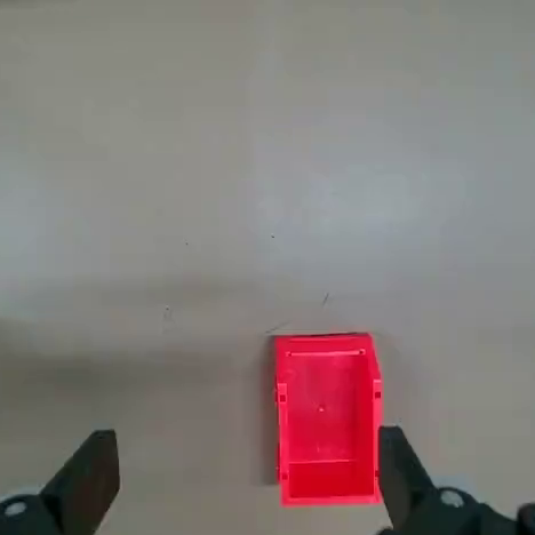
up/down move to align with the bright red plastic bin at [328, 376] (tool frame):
0.111 metres down
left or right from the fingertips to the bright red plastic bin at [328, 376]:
right
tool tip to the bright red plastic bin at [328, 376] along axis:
0.371 metres
